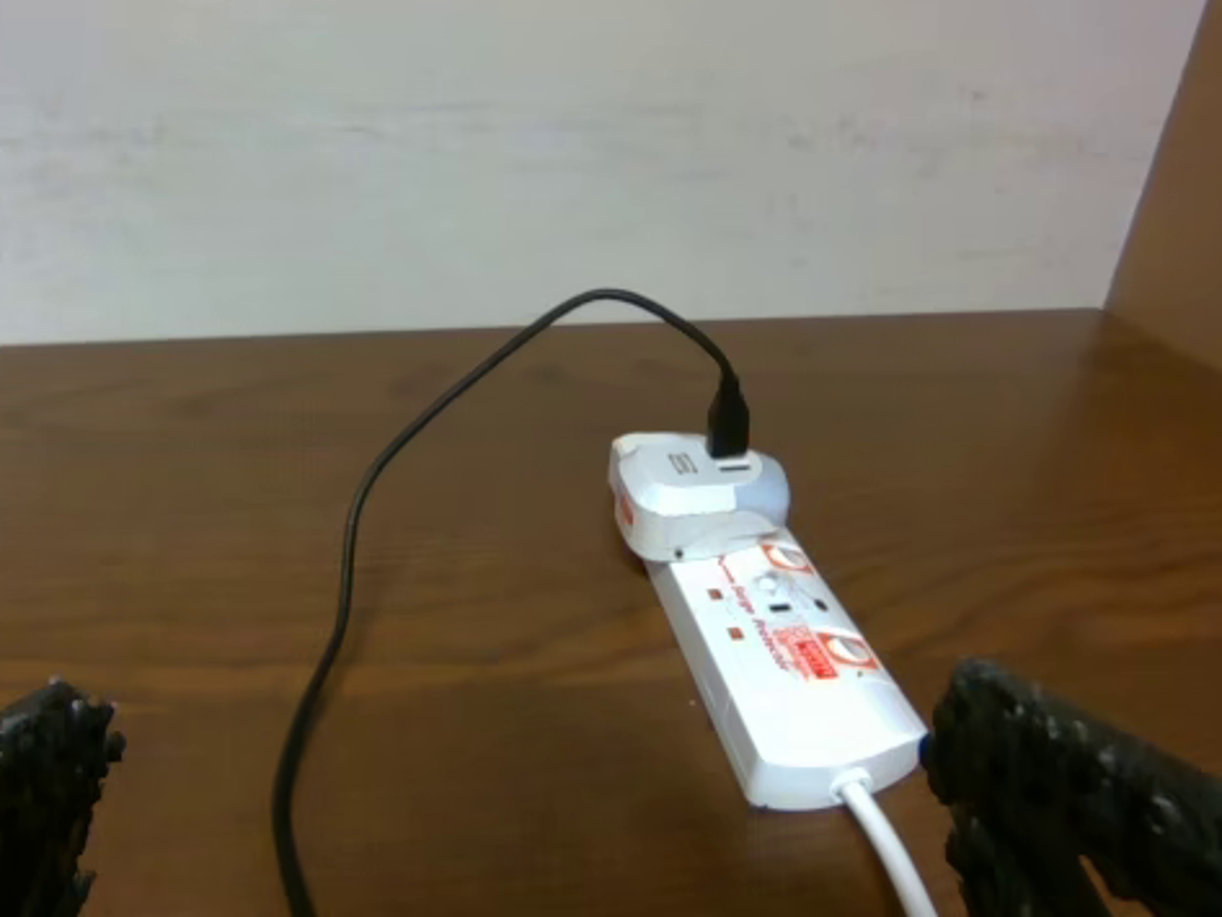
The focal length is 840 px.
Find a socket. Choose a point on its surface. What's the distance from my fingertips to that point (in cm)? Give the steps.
Where the fingertips would meet: pixel (489, 755), depth ~ 9.5 cm
Socket: pixel (771, 644), depth ~ 30.7 cm
Ahead = object depth - fingertip depth = 30.7 - 9.5 = 21.2 cm
Right of the fingertips ~ 10.3 cm
Down from the fingertips ~ 3.7 cm
Distance = sqrt(ahead**2 + right**2 + down**2) = sqrt(21.2**2 + 10.3**2 + 3.7**2) = 23.9 cm
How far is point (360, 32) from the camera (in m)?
0.521
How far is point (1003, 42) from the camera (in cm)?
56.5
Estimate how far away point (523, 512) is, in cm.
42.7
